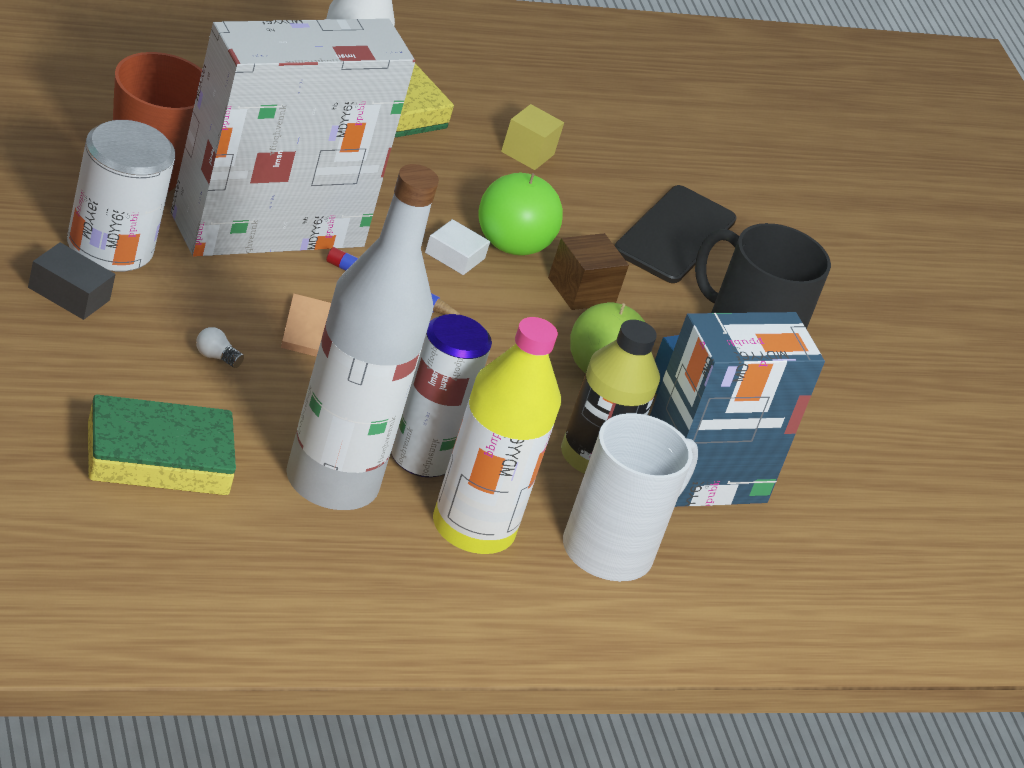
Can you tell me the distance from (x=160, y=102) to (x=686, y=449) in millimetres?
604

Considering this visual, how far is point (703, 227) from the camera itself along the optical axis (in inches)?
110.02

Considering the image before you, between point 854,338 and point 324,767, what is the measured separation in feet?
3.262

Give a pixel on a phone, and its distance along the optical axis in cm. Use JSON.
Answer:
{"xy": [673, 233], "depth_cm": 277.5}

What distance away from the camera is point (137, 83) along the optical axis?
262.9 centimetres

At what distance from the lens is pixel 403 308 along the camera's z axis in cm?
226.3

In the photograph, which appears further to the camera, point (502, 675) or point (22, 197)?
point (22, 197)

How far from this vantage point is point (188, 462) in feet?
7.651

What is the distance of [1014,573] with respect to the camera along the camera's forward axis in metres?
2.529

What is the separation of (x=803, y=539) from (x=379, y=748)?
43.20 inches

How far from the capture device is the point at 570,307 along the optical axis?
8.723 feet

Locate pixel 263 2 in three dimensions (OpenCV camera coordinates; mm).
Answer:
(-240, -369, 2918)

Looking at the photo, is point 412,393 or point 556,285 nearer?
point 412,393

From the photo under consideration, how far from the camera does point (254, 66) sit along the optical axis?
2467 mm

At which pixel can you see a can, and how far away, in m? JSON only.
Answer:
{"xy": [440, 394], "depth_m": 2.375}

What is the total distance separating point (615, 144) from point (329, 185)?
0.393 m

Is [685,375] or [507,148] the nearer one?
[685,375]

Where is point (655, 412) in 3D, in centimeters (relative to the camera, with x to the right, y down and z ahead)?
(11.8, 2.3, 248.2)

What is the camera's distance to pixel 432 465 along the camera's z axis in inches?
95.34
